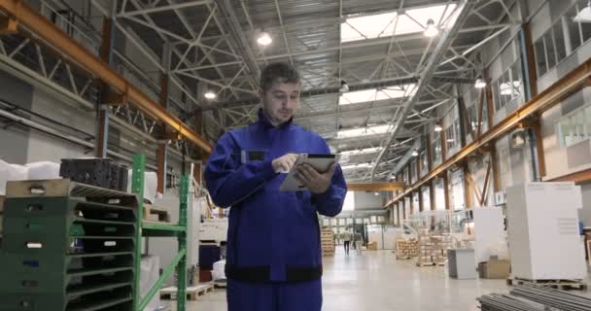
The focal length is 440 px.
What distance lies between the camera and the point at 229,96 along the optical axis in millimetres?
18781

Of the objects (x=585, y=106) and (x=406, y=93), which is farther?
(x=406, y=93)

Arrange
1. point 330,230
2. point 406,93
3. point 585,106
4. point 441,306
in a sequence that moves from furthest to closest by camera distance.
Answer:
1. point 330,230
2. point 406,93
3. point 585,106
4. point 441,306

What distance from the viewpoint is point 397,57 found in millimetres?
15984

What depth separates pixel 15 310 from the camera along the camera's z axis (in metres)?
2.33

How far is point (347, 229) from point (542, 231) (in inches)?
1282

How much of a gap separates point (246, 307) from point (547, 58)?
1410cm

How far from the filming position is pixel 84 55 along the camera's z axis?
362 inches

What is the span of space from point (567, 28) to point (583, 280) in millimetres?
7026

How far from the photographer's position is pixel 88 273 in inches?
103

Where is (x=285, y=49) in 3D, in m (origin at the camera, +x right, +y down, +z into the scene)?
(-0.33, -3.43, 14.11)

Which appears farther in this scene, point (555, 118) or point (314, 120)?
point (314, 120)

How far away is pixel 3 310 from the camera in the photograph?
7.70 feet

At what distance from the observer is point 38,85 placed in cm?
950

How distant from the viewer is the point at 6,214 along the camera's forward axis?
2.42 metres

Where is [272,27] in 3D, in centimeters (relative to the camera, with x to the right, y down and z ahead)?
(-65, -366, 1255)

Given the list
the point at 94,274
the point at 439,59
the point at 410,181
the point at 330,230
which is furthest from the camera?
the point at 410,181

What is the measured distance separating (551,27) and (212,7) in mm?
9515

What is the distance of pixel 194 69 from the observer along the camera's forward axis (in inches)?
581

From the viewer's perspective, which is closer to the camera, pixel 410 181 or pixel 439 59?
pixel 439 59

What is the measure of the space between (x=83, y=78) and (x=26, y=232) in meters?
10.3

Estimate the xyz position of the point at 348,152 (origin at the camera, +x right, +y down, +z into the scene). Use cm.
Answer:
(349, -22, 2881)

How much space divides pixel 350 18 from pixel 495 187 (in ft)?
31.2
